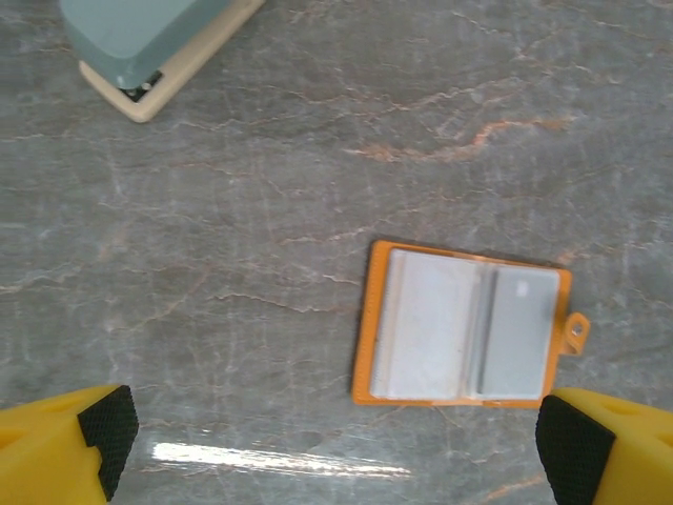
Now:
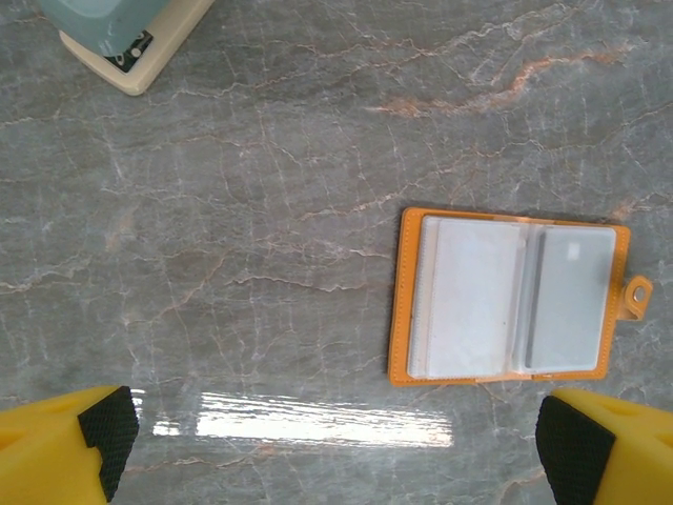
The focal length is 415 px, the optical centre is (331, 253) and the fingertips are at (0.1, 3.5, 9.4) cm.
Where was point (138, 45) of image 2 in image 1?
[149, 80]
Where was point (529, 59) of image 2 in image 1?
[488, 120]
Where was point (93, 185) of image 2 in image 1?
[92, 199]
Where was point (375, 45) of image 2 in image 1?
[357, 97]
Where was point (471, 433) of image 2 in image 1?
[426, 455]
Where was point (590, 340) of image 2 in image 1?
[536, 371]
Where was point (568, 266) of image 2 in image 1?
[517, 302]
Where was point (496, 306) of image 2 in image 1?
[453, 334]
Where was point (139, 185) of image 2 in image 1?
[135, 202]
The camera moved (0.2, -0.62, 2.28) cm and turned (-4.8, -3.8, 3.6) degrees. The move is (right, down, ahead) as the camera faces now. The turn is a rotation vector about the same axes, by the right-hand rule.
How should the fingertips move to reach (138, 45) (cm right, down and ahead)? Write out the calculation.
Same point in image 1: (149, 80)
Lens distortion: small
Without the rotation = (149, 80) rotated by (4.8, 3.8, -3.6) degrees = (163, 54)
Shift in x = 163 - 138 = 25 px
Pixels from centre = 163 - 331 = -168 px
Depth = (focal length * move right - pixels from centre * move ahead) / shift = (415 * 0.2 - (-168) * 2.28) / 25 = (83 - (-383.04)) / 25 = 466.04 / 25 = 18.6 cm
Right of the camera: about -8.8 cm
Down from the camera: about -9.4 cm
From the fingertips = (right, down, depth) - fingertips = (-8.8, -9.4, 18.6) - (0.1, 3.5, 9.4) = (-8.9, -12.9, 9.2) cm
Between the fingers? no
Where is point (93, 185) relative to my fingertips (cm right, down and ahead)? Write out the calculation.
Same point in image 1: (92, 199)
Lens distortion: small
Without the rotation = (92, 199) rotated by (4.8, 3.8, -3.6) degrees = (121, 180)
Shift in x = 121 - 93 = 28 px
Pixels from centre = 121 - 331 = -210 px
Depth = (focal length * move right - pixels from centre * move ahead) / shift = (415 * 0.2 - (-210) * 2.28) / 28 = (83 - (-478.8)) / 28 = 561.8 / 28 = 20.1 cm
Right of the camera: about -11.7 cm
Down from the camera: about -3.3 cm
From the fingertips = (right, down, depth) - fingertips = (-11.7, -3.3, 20.1) - (0.1, 3.5, 9.4) = (-11.8, -6.8, 10.7) cm
Between the fingers? no
